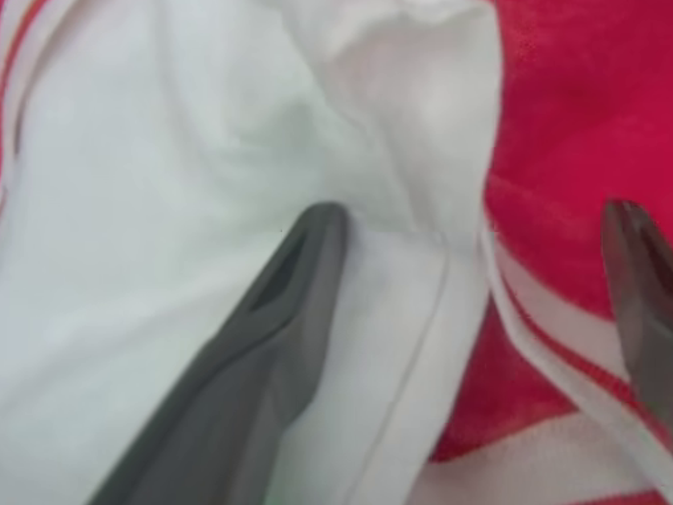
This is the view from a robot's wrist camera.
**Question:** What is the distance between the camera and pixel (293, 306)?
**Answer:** 8.4 centimetres

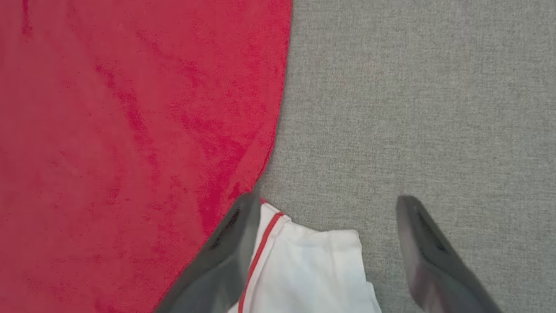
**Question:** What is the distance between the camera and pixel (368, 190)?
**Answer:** 20.5 centimetres

